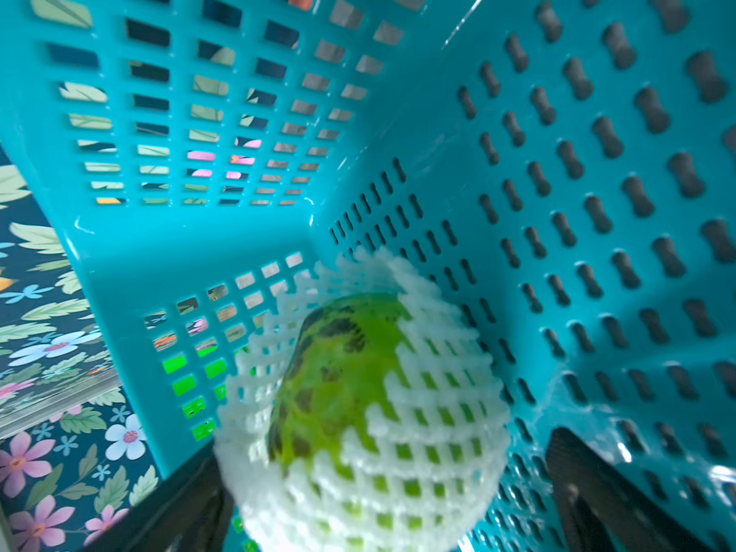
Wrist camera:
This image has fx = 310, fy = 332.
What's the spacing between the jaw tips and the blue basket at 572,150?

9.4 centimeters

